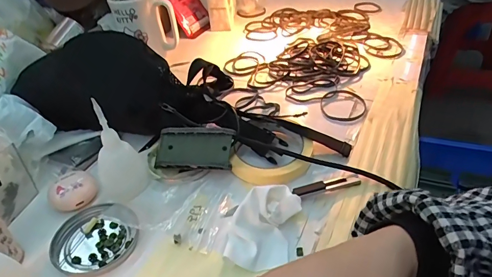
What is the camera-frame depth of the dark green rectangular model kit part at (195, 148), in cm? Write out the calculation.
Edge pixels: (157, 147), (230, 148)
True span parallel to the image plane ≈ 8.1 cm
Span in the image = √((230 − 157)² + (148 − 147)²) = 73 px
Focal length ≈ 370 px
Distance = focal length × true span / span in the image = 370 × 8.1 / 73 = 41.1 cm
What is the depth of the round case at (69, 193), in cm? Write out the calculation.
Edge pixels: (48, 190), (98, 190)
True span parallel to the image plane ≈ 5.3 cm
Span in the image = 98 − 48 = 50 px
Distance = focal length × true span / span in the image = 370 × 5.3 / 50 = 39.2 cm
